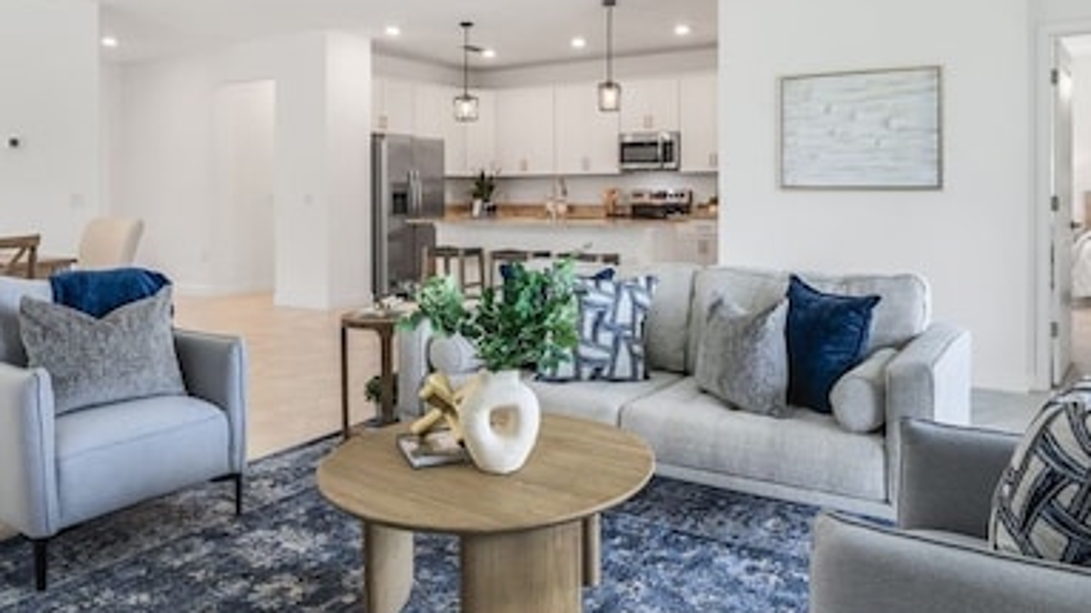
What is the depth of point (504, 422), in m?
2.115
